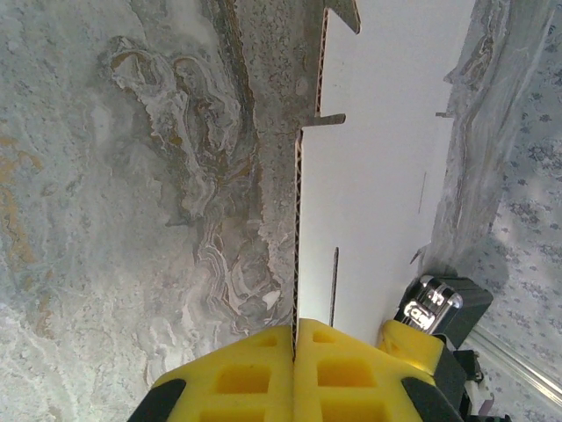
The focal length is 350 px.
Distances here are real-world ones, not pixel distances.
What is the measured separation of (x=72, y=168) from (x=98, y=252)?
5.0 cm

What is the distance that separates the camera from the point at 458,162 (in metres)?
0.400

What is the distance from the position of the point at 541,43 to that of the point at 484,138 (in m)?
0.115

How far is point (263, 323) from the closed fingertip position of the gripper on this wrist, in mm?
235

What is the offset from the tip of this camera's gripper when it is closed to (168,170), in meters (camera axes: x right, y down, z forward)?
(-0.064, -0.057, 0.092)

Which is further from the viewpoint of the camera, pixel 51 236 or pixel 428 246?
pixel 428 246

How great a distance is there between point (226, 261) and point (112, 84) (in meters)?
0.137

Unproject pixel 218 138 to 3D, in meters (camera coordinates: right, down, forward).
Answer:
(-0.038, -0.041, 0.194)

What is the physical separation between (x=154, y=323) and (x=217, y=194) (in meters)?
0.101

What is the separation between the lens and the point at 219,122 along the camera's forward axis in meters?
0.190

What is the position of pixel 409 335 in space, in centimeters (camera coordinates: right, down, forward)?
(8.5, 8.5, 23.5)

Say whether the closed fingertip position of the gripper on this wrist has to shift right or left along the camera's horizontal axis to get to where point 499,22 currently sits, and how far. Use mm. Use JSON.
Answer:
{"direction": "right", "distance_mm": 194}

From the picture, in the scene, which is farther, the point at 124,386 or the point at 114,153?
the point at 124,386

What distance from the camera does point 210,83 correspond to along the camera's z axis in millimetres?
176

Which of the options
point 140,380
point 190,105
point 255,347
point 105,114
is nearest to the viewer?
point 255,347

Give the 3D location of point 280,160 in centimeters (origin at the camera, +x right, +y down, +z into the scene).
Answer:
(-0.3, -3.4, 23.1)

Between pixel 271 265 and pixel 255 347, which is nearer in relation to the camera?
pixel 255 347

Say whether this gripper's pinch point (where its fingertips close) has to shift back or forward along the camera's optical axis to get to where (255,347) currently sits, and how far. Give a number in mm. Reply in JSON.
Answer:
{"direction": "back", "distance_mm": 18}

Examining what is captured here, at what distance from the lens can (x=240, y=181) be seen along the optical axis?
0.219 meters

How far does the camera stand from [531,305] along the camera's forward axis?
680 millimetres

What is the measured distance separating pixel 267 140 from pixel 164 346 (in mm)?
166

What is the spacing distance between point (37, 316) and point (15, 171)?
0.083m

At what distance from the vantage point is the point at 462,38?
287 mm

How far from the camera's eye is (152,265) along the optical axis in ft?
0.686

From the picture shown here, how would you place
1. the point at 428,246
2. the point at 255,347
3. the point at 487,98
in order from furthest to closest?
1. the point at 428,246
2. the point at 487,98
3. the point at 255,347

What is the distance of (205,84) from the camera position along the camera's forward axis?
0.573 ft

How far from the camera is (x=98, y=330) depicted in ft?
0.684
